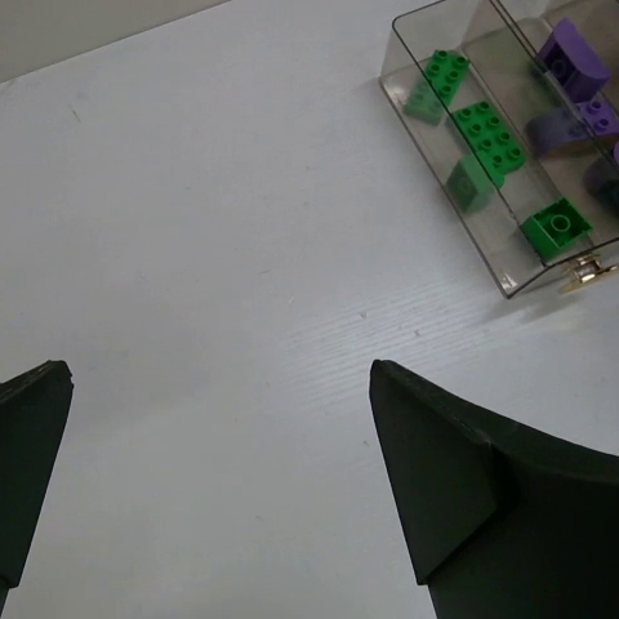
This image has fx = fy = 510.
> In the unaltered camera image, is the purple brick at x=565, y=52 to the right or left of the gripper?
right
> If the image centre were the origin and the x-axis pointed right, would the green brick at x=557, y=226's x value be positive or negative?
positive
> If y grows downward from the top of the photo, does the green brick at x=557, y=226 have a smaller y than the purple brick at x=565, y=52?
no
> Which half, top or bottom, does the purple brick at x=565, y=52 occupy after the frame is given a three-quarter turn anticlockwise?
bottom
